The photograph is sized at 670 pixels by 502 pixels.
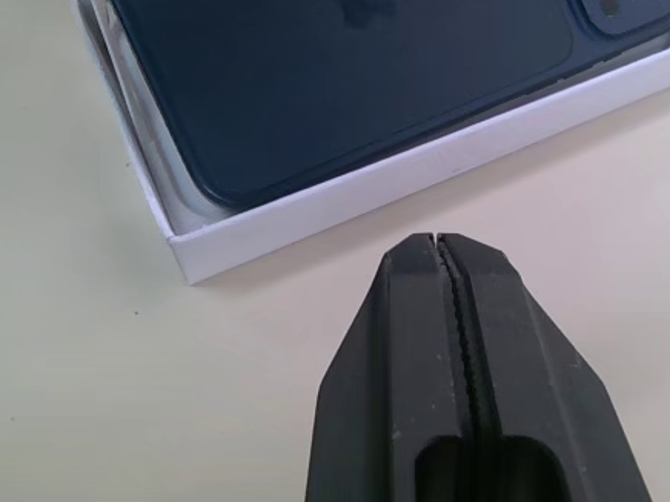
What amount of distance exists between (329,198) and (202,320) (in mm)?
45

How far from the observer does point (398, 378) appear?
63mm

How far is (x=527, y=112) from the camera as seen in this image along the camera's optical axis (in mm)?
169

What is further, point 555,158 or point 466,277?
point 555,158

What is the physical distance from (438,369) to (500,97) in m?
0.121

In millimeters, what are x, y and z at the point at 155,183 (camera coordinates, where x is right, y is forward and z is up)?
(-46, 158, 18)

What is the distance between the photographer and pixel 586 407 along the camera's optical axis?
0.211 feet

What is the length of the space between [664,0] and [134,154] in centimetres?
16.3

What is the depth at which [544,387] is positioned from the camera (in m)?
0.063

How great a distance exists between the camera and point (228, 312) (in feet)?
0.527

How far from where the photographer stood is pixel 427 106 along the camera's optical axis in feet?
0.528

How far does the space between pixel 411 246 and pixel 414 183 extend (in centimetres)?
8.9

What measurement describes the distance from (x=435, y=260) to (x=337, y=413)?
1.06 inches

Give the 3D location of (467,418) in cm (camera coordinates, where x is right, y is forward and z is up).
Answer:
(1.4, 6.2, -1.7)

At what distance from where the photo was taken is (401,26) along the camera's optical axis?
0.159 m

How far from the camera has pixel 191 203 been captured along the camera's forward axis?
0.157 m

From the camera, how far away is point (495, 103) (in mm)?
166

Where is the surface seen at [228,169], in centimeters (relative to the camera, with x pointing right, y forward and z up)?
(-2.6, 15.1, 2.0)

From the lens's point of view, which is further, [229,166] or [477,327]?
[229,166]

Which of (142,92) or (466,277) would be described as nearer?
(466,277)

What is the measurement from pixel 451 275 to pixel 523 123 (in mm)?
109
